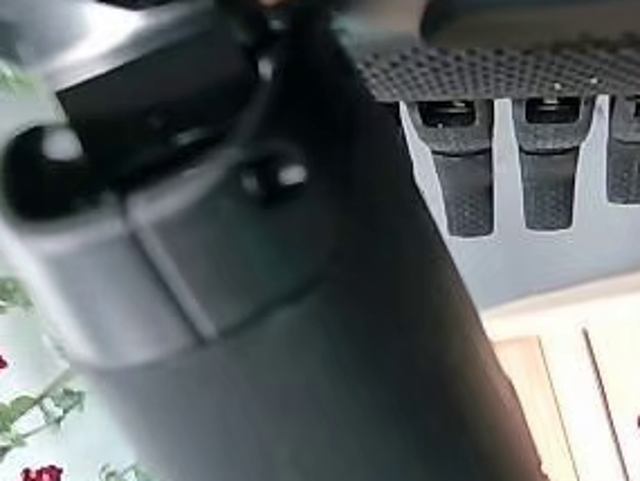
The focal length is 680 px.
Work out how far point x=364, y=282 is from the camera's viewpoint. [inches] 2.5in
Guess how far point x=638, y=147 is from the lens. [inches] 6.1in
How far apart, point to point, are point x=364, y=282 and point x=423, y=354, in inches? 0.4in
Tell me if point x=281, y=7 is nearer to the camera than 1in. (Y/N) N
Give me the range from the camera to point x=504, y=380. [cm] 7.9cm
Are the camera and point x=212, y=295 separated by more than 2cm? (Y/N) Y
